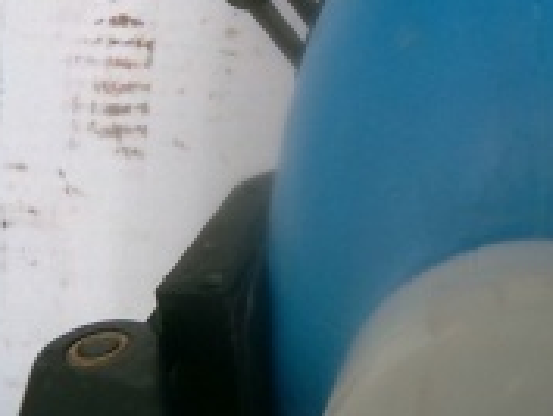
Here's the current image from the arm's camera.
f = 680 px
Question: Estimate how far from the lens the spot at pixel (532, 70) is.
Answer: 57 mm

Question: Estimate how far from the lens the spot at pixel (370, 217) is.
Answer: 62 mm

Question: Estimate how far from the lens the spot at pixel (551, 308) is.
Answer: 48 mm

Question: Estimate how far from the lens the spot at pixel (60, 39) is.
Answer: 371 mm

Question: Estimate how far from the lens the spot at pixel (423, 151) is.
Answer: 60 mm

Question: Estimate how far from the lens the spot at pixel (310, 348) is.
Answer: 70 mm

